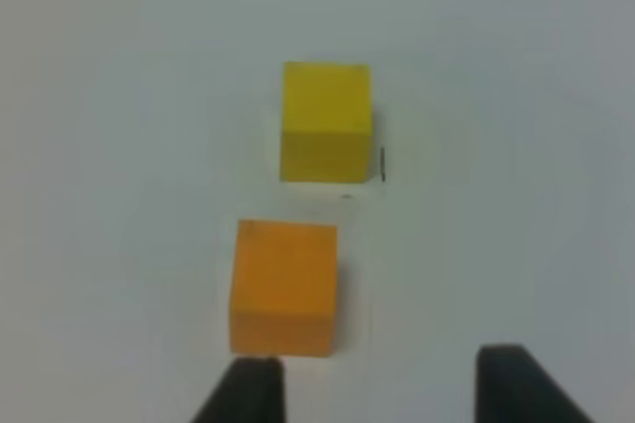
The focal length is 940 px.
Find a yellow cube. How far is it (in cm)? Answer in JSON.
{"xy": [328, 130], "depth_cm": 41.4}
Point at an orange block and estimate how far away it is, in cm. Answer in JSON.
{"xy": [283, 295], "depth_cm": 36.1}
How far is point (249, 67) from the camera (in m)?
0.487
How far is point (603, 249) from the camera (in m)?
0.436
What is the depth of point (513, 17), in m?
0.530
